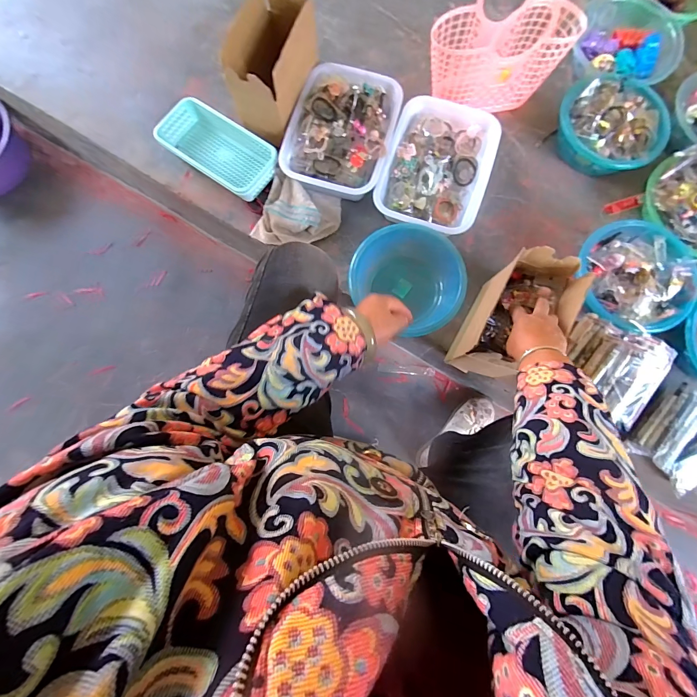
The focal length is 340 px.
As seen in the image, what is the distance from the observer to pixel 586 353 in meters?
0.624

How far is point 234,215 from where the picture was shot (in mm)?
752

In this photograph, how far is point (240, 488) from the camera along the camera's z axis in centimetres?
20.3

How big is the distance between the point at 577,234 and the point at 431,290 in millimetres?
358

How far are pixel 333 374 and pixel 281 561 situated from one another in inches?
8.85

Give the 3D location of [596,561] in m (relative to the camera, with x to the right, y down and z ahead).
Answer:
(0.179, 0.154, 0.242)

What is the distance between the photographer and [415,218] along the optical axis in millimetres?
702

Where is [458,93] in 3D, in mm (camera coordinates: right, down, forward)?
(239, -552, 727)

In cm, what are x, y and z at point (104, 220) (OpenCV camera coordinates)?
(-66.9, -35.1, 92.2)

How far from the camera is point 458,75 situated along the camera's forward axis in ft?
2.248

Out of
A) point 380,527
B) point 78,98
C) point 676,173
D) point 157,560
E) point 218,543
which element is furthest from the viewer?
point 78,98

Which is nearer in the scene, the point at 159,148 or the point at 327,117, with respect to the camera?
the point at 327,117

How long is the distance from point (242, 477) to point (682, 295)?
86.7cm

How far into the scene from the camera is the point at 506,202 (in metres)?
0.769

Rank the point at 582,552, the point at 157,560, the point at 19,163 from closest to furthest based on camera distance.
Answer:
the point at 157,560
the point at 582,552
the point at 19,163

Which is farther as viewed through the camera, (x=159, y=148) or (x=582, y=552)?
(x=159, y=148)

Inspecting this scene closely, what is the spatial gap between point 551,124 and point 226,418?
979 mm

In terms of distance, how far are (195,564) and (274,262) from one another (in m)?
0.359

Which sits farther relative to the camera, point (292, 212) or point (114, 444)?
point (292, 212)

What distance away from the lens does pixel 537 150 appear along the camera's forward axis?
2.574 feet

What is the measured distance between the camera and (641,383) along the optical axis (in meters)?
0.612

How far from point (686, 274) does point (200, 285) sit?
1.105 m

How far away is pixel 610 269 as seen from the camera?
648 millimetres
